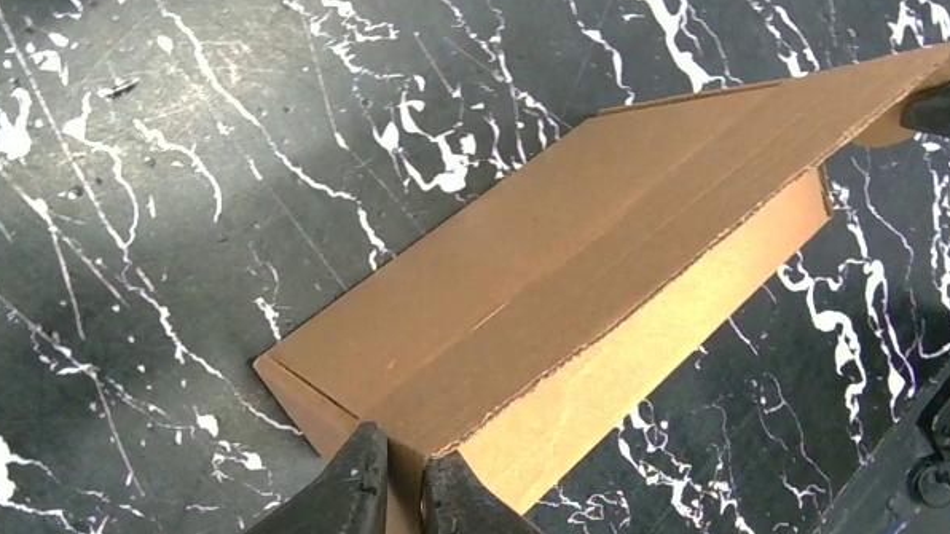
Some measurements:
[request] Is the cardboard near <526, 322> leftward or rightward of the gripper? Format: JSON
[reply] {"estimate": "right"}
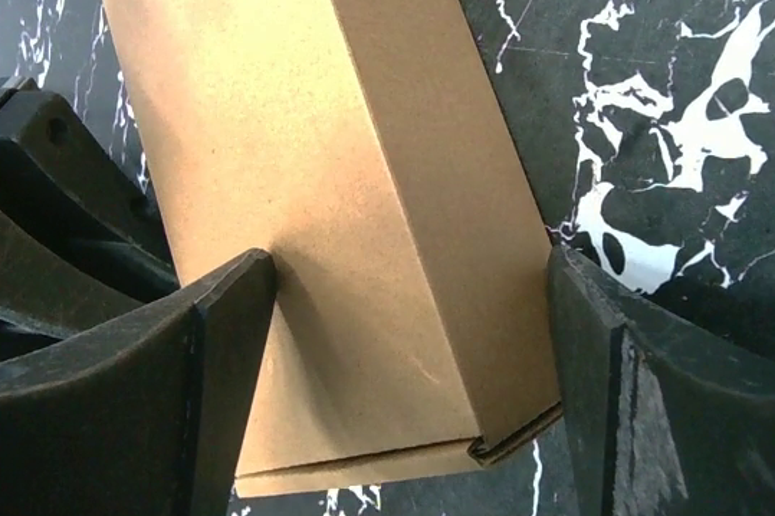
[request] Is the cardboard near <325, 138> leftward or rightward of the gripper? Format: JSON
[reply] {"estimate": "left"}
